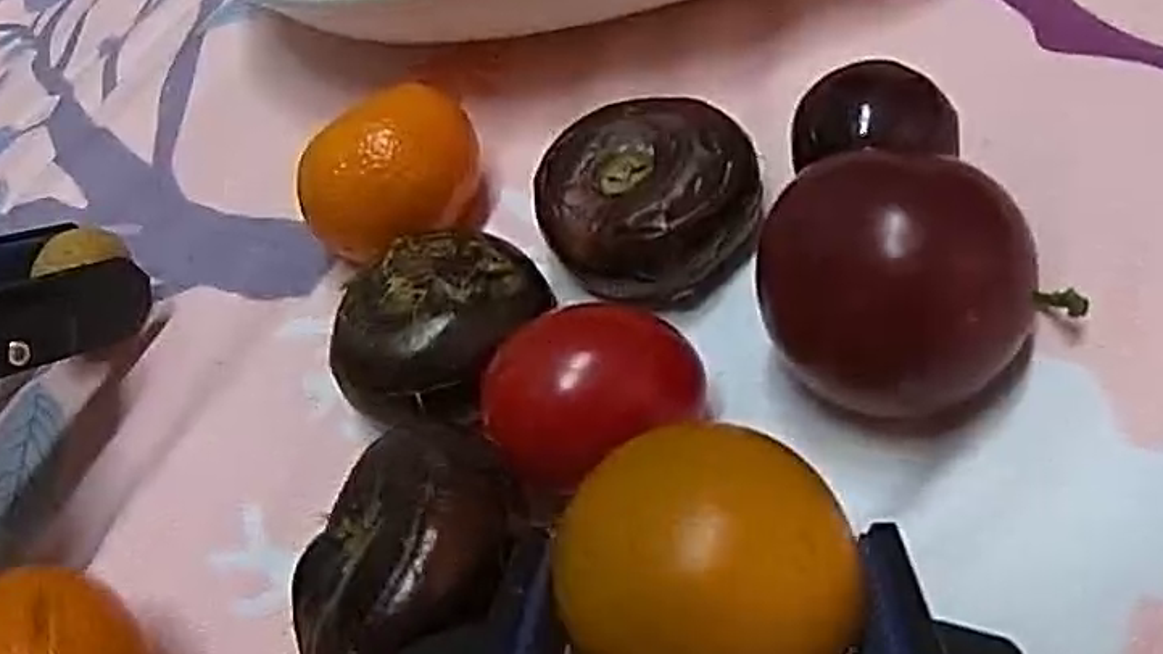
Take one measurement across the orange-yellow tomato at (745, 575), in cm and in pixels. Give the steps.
Physical span ≈ 3.6 cm
Edge pixels: (553, 575), (860, 575)
Span in the image = 860 - 553 = 307 px
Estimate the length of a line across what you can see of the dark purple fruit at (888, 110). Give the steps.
Physical span ≈ 2.7 cm
Edge pixels: (793, 121), (951, 103)
Span in the image = sqrt((951 - 793)^2 + (121 - 103)^2) = 159 px
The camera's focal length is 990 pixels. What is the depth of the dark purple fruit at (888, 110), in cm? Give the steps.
Distance = focal length * physical span / span in the image = 990 * 2.7 / 159 = 16.8 cm
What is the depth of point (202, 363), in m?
0.192
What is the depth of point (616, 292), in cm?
17.1
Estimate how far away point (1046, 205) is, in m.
0.169
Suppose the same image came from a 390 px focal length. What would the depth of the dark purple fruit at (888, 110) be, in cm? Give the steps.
Distance = focal length * physical span / span in the image = 390 * 2.7 / 159 = 6.6 cm
